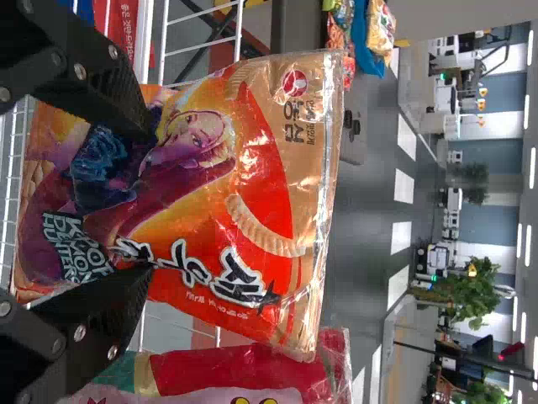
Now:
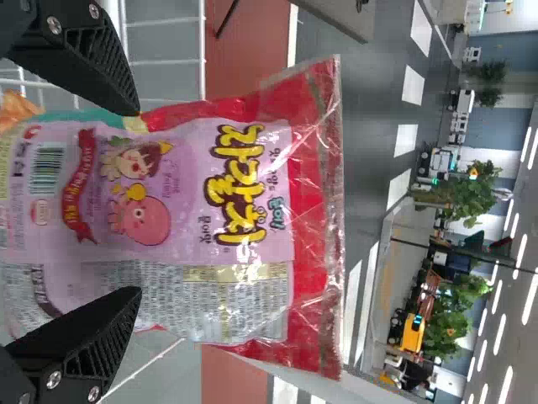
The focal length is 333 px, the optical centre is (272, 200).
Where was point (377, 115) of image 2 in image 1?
[372, 215]
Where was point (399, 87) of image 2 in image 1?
[390, 188]
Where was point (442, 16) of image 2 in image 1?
[424, 126]
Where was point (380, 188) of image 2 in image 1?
[379, 287]
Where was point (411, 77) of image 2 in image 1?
[401, 179]
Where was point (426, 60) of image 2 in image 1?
[414, 163]
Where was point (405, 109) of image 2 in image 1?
[398, 208]
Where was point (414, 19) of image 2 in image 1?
[399, 130]
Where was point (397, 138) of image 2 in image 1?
[392, 236]
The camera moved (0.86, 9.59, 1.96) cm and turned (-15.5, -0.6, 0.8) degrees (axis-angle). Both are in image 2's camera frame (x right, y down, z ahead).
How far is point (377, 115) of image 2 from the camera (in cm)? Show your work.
Match in image 1: (372, 215)
Lens distortion: small
Without the rotation = (372, 215) rotated by (15.5, 0.6, -0.8) degrees = (378, 122)
Disparity in y = 122 − 115 = 7 px, too small to triangulate
Estimated depth ≈ 436.3 cm
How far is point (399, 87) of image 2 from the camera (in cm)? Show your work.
Match in image 1: (390, 188)
Lens distortion: small
Without the rotation = (390, 188) rotated by (15.5, 0.6, -0.8) degrees = (399, 93)
Disparity in y = 93 − 87 = 6 px, too small to triangulate
Estimated depth ≈ 493.0 cm
